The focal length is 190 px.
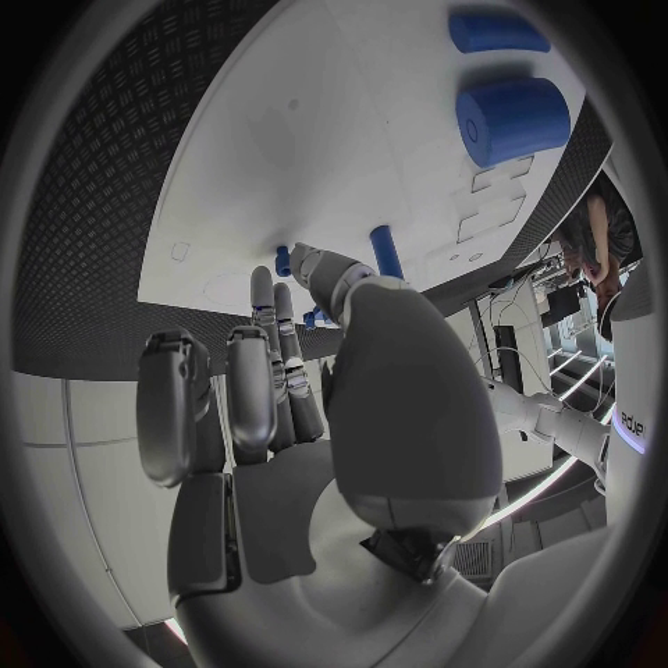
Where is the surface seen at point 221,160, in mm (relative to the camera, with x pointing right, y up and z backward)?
(-53, 67, -67)

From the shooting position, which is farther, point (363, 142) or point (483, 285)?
point (483, 285)

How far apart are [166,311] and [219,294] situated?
0.084 m

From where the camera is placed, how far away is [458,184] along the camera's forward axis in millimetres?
106

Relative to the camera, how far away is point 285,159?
78 mm

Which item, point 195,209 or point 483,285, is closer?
point 195,209

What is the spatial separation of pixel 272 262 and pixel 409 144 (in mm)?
128

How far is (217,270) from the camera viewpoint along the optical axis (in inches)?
5.74

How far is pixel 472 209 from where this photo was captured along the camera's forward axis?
0.117 m

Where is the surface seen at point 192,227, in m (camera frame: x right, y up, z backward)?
(-0.091, 0.055, -0.096)

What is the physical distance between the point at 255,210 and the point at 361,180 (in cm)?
6.7

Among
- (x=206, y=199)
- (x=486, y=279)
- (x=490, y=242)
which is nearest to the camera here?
(x=206, y=199)

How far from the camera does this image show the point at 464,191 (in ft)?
0.353

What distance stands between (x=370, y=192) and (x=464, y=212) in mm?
88

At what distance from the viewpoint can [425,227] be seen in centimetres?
15.4

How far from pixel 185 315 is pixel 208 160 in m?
0.203

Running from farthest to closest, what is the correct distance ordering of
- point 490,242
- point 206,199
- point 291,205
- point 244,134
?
point 490,242 → point 291,205 → point 206,199 → point 244,134

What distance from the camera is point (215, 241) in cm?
11.4

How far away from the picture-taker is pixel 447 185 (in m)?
0.108

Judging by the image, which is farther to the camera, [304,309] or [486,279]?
[486,279]

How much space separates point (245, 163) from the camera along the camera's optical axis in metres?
0.073

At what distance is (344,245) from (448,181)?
0.096 metres

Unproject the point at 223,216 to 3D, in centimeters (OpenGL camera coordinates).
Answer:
(-6.8, 5.9, -9.8)
